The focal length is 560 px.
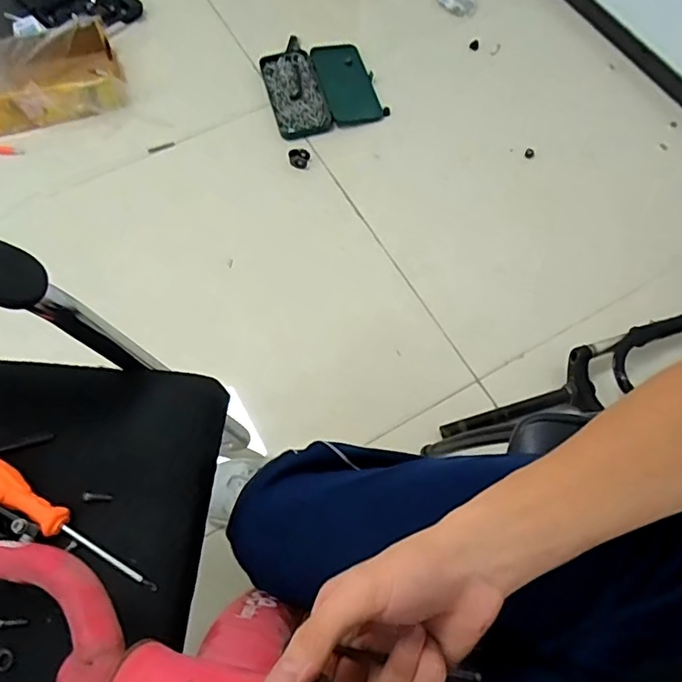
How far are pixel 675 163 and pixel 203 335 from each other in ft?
3.494

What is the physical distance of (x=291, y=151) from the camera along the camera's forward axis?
3.924 ft

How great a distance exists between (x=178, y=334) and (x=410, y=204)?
1.826 feet

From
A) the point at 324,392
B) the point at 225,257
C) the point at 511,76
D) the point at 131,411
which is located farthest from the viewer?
the point at 511,76

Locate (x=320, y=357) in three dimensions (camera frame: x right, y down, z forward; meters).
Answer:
(-0.038, 0.030, 1.023)

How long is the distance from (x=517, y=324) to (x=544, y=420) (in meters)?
0.551

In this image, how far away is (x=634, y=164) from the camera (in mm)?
1203

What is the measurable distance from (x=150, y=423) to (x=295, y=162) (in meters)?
0.816

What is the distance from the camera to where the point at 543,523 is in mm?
315

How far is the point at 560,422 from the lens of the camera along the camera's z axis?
57.9 centimetres

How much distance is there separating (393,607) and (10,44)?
1.418 meters

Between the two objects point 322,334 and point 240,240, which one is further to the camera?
point 240,240

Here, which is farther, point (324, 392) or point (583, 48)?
point (583, 48)

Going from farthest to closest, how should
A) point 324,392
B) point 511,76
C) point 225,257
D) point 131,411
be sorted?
point 511,76, point 225,257, point 324,392, point 131,411

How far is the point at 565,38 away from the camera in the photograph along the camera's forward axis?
1316 millimetres

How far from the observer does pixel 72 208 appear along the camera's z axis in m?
1.220

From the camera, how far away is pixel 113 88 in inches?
48.32

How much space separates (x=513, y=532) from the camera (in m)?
0.310

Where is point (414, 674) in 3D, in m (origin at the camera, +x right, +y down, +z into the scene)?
(0.039, 0.176, 0.293)

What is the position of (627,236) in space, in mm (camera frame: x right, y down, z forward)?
(632, -231, 1226)

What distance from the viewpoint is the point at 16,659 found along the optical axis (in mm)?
440

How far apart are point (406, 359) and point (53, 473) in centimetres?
66.1
